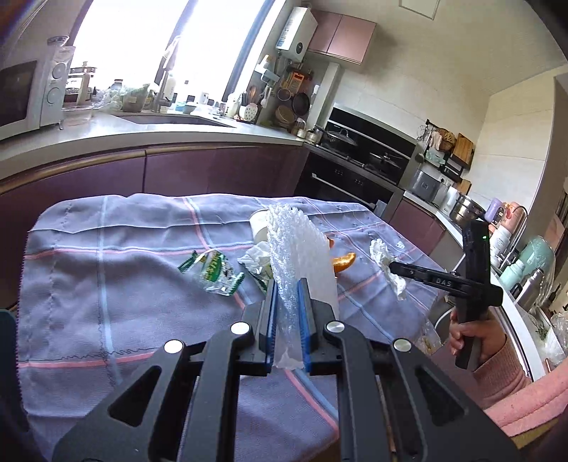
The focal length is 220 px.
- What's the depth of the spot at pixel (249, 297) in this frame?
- About 0.268 m
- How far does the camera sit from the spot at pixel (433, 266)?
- About 0.591 m
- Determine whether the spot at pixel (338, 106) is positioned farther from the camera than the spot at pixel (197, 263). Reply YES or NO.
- YES
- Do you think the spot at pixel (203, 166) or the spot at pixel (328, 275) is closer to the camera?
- The spot at pixel (328, 275)
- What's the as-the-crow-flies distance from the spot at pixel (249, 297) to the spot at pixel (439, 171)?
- About 2.322 m
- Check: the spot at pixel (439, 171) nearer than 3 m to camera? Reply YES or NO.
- YES
